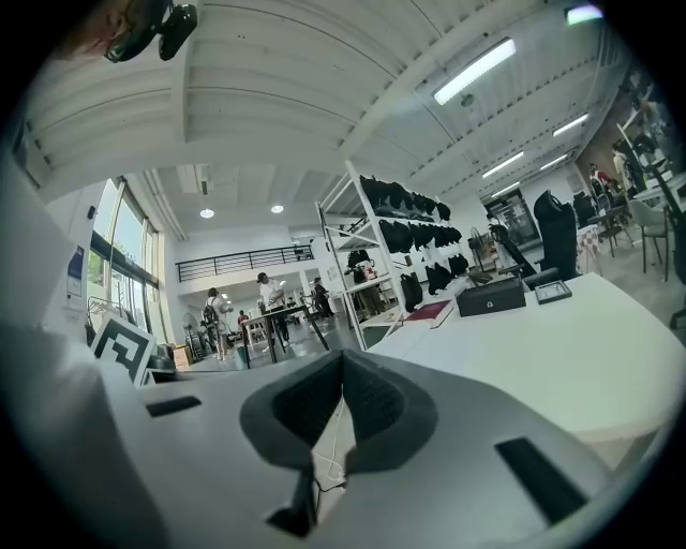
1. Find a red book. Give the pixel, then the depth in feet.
x=431, y=312, 2.0 feet
